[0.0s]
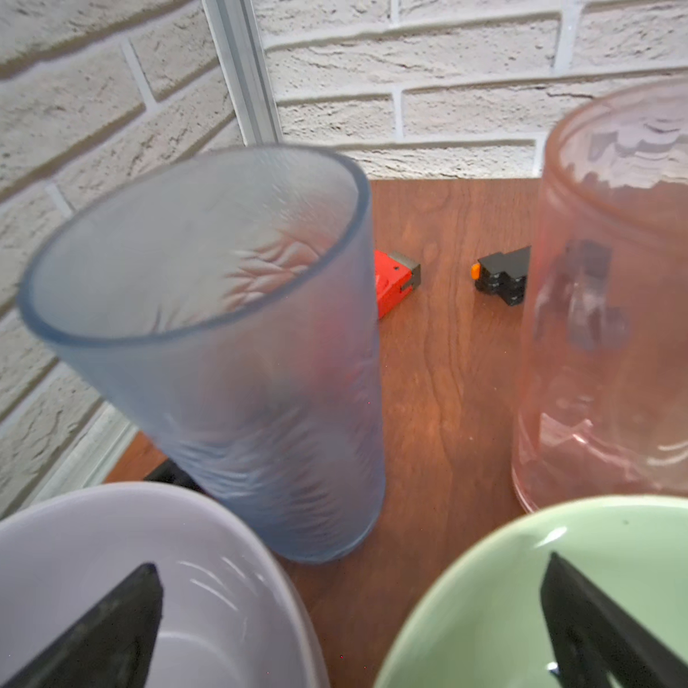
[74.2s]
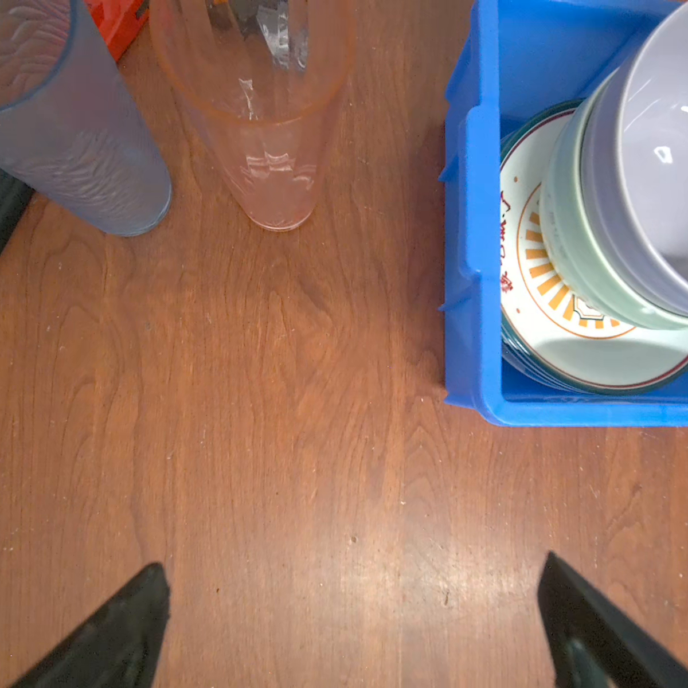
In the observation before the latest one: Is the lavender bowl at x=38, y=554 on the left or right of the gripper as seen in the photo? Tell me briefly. For the lavender bowl at x=38, y=554, it's left.
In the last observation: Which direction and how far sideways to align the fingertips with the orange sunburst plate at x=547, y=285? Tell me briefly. Something like 0.143 m to the right.
